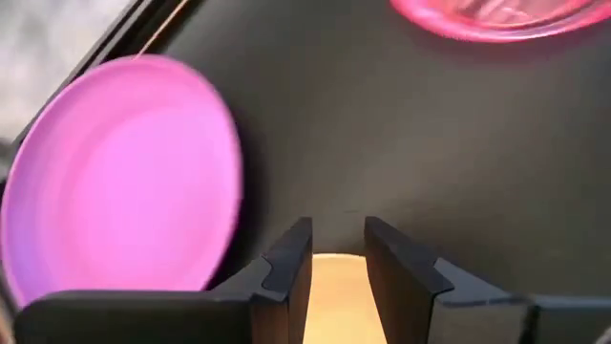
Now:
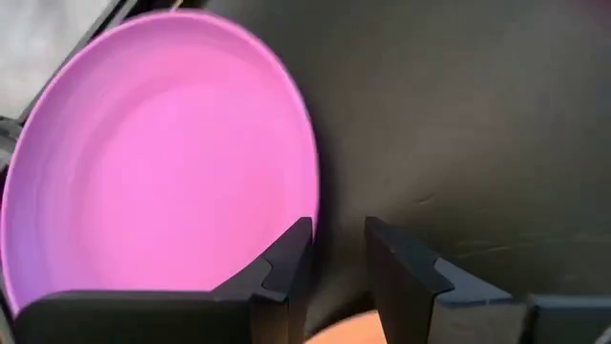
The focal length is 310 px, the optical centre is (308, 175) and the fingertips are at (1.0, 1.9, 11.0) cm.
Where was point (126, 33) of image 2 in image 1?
[101, 77]
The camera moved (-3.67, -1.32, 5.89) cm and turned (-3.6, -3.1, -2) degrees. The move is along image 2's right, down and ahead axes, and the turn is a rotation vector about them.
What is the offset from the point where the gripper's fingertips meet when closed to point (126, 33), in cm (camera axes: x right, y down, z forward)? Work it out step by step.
Match in image 1: (101, 77)
Lens distortion: small
With the camera's turn undone = (101, 77) rotated by (3.6, 3.1, 2) degrees = (124, 52)
Parallax in y = 52 - 33 = 19 px
Pixels from centre = 52 - 175 = -123 px
Depth = (focal length * move down - pixels from centre * move ahead) / parallax = (310 * (-1.32) - (-123) * 5.89) / 19 = (-409.2 - (-724.47)) / 19 = 315.27 / 19 = 16.6 cm
Right of the camera ≈ -9.9 cm
Down from the camera ≈ -7.7 cm
Offset = (right, down, depth) - fingertips = (-9.9, -7.7, 16.6) - (1.0, 1.9, 11.0) = (-10.9, -9.6, 5.6) cm
Is that point where the fingertips would close? no
